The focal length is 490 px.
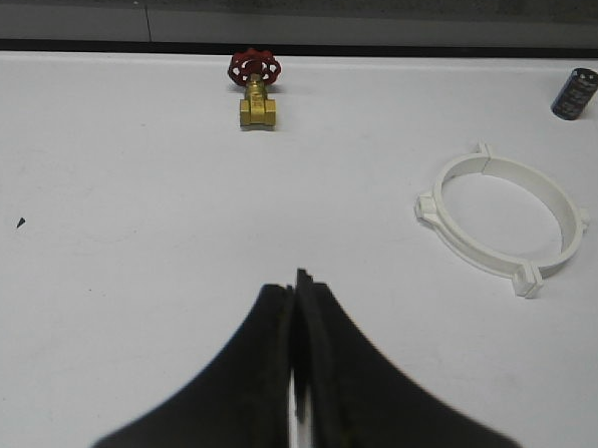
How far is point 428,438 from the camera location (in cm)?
6.3

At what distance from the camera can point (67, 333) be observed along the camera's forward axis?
330mm

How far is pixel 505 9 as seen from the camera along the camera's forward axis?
0.537m

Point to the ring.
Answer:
(501, 221)

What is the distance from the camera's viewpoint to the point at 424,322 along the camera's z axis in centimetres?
35.7

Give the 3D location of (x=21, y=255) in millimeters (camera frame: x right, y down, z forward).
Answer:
(-203, 23, 362)

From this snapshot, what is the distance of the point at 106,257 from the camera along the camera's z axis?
1.206ft

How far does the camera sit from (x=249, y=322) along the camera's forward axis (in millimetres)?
102

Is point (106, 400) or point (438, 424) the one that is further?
point (106, 400)

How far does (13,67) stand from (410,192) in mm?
415

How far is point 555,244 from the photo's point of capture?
413mm

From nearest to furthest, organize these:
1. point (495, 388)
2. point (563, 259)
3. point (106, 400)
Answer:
point (106, 400) → point (495, 388) → point (563, 259)

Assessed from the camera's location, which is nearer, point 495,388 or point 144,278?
point 495,388

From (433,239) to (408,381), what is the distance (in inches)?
13.40

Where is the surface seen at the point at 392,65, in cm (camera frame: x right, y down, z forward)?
(10.5, -17.8, 54.7)

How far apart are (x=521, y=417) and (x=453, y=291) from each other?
0.094 m

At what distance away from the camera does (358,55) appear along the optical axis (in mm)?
562

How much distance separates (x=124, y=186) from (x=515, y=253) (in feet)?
1.067
